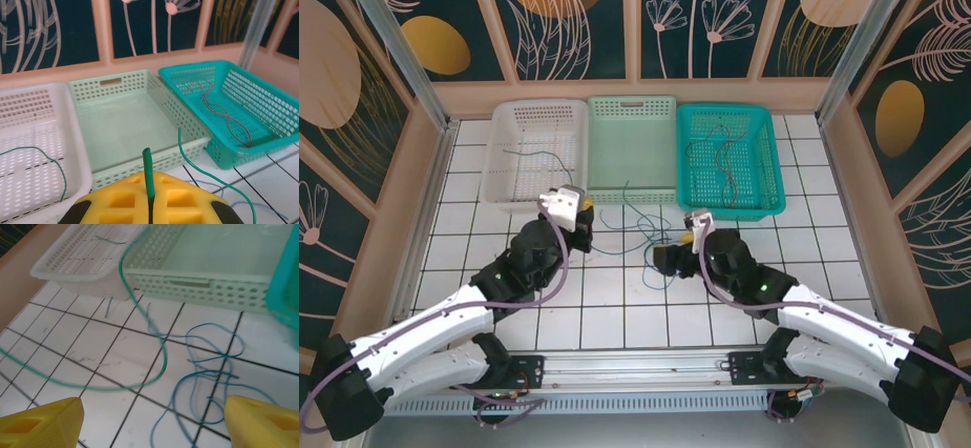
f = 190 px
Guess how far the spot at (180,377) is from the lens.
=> 0.267 metres
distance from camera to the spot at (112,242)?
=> 0.568 metres
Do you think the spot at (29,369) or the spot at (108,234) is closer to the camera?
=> the spot at (29,369)
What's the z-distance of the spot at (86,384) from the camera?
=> 0.324 metres
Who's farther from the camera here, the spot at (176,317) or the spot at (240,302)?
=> the spot at (176,317)
